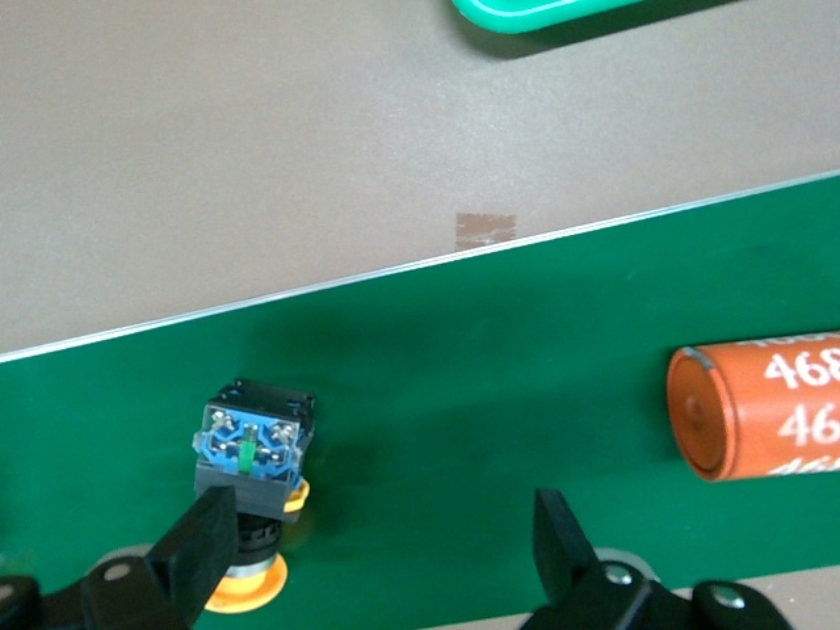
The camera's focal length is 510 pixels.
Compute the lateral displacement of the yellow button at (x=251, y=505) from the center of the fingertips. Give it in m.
Left by 0.045 metres
